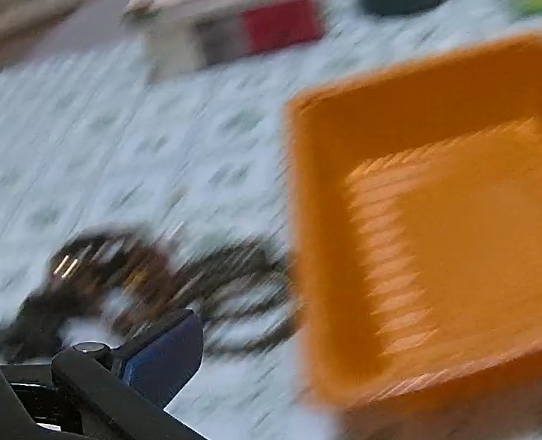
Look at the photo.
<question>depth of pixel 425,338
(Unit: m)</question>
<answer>Close to 0.274 meters.</answer>
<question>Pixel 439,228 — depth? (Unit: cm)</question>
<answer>Maybe 33.0 centimeters.</answer>
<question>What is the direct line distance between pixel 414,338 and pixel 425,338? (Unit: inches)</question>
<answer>About 0.2 inches.</answer>
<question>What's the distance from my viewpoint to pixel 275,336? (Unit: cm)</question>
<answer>It's 31.2 centimeters away.</answer>
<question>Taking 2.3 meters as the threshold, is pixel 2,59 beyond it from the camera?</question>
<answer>No</answer>
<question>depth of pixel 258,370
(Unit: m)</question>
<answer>The depth is 0.297 meters.</answer>
